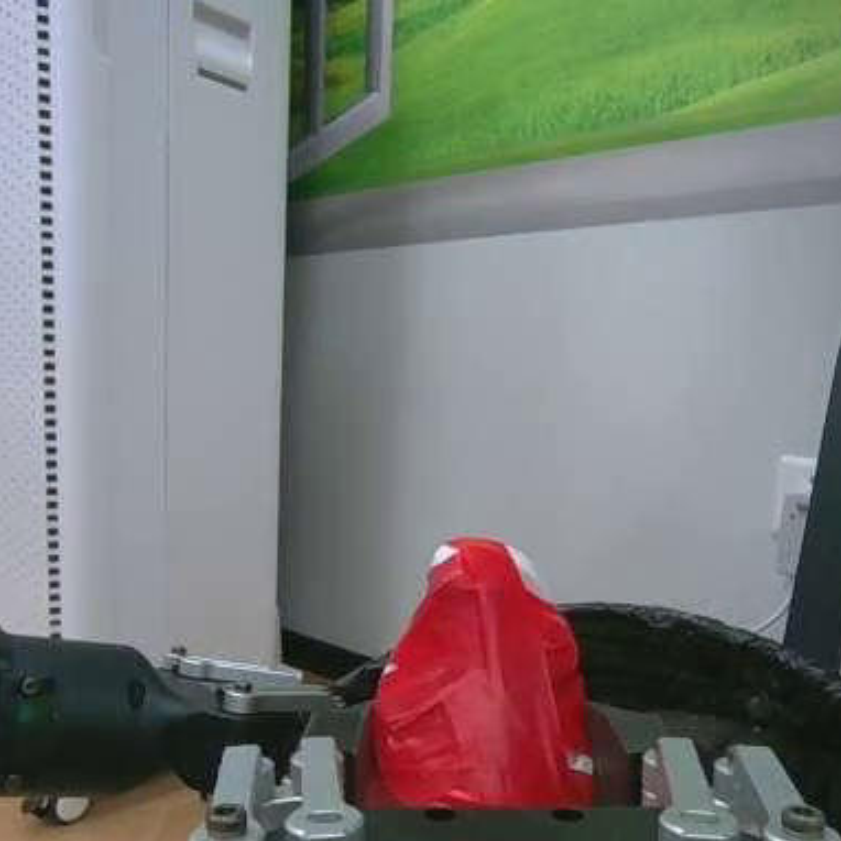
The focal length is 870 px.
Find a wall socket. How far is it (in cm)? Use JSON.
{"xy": [795, 472], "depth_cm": 90.7}
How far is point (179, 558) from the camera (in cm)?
97.8
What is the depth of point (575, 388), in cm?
107.8
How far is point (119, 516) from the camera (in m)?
0.912
